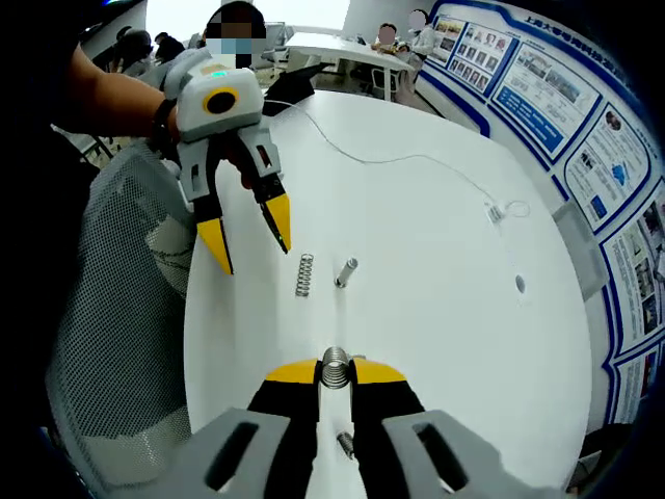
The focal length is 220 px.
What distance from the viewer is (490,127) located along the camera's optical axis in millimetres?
1780

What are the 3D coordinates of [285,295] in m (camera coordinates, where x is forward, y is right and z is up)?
(0.254, -0.061, -0.047)

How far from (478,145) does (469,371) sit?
80.7 cm

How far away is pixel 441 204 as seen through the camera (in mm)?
392

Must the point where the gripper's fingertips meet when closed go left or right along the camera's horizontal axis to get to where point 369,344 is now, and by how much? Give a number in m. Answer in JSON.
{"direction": "right", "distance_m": 0.036}

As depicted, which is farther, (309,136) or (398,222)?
(309,136)

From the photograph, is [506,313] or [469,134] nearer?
[506,313]

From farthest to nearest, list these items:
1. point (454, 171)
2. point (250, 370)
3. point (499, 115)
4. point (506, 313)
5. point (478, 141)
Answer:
point (499, 115), point (478, 141), point (454, 171), point (506, 313), point (250, 370)

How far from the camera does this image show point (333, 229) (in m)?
0.312

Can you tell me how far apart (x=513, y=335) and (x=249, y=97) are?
50.6 centimetres

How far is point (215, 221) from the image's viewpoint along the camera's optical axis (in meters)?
0.154

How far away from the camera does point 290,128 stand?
422 mm

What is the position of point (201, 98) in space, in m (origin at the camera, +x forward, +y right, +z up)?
(0.103, -0.096, 0.113)

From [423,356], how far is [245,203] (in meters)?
0.331

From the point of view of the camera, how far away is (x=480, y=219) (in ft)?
1.323

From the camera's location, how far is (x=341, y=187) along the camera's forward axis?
35.5 cm

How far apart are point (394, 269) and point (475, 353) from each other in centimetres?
18.8

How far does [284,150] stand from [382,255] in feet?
0.894

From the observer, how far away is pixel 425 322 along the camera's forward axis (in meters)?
0.271

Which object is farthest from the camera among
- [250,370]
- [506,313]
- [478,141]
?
[478,141]

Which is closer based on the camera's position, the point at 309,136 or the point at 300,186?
the point at 300,186

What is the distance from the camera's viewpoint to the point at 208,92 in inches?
4.01

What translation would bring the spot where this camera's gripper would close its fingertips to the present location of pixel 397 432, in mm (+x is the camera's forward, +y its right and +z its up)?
(-82, 13, 14)

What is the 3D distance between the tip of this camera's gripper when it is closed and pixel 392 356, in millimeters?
147

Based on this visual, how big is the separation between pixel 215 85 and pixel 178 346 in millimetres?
292

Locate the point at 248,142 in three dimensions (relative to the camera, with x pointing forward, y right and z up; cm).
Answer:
(16.6, -7.8, 10.1)

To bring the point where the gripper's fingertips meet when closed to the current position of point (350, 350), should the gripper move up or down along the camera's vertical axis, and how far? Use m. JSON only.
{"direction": "down", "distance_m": 0.048}
